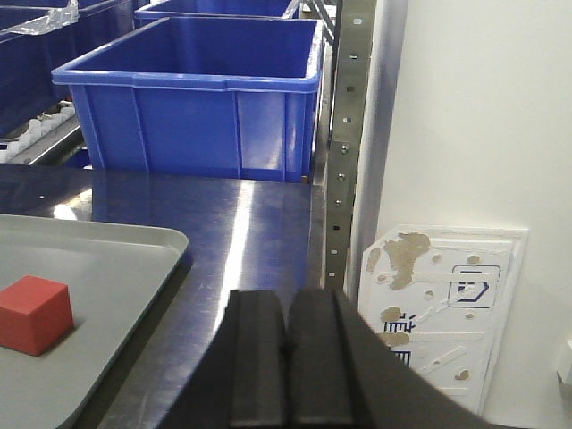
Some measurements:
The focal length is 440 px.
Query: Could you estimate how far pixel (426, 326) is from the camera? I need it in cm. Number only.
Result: 95.4
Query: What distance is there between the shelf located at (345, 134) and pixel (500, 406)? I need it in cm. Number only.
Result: 78.4
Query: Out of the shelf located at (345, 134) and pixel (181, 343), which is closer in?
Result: pixel (181, 343)
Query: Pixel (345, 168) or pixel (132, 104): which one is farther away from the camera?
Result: pixel (345, 168)
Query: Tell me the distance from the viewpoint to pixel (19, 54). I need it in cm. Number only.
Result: 82.8
